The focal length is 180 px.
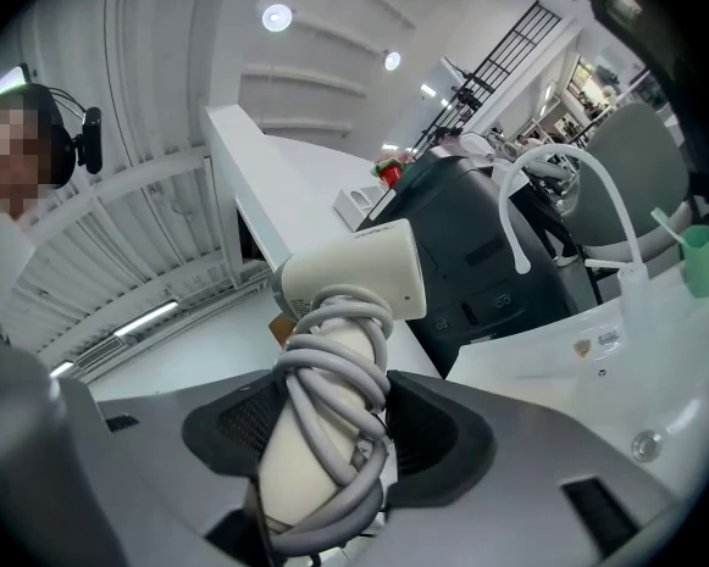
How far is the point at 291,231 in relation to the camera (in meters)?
0.637

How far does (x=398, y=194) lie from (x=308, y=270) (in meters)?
0.514

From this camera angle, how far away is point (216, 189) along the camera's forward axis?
1430 millimetres

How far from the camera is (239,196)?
0.764m

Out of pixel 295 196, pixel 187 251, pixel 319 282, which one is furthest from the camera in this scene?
pixel 187 251

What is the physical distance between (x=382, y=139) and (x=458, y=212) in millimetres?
6388

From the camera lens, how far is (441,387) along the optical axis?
7.0 centimetres

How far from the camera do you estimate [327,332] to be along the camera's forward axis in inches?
3.80

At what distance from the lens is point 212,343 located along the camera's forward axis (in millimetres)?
3203

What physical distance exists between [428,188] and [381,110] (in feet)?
20.309

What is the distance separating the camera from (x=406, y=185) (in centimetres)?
50.5

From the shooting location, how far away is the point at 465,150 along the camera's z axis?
18.89 inches

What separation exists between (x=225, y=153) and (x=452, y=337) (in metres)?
1.358

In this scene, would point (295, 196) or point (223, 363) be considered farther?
point (223, 363)

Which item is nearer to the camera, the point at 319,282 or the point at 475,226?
the point at 319,282

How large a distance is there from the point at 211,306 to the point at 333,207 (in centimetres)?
340.4

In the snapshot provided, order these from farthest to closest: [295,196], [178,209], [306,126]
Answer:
[306,126] > [178,209] > [295,196]

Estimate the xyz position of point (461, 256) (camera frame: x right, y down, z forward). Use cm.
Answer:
(33.2, -8.1, 52.8)

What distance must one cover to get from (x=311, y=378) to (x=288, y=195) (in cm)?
79.0

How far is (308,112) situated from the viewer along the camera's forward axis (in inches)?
147.54

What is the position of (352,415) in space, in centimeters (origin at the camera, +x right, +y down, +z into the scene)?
(0.0, 5.7, 7.1)

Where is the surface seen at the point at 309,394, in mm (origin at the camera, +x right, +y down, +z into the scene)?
(-20, 52, 77)

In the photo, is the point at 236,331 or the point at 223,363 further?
the point at 236,331
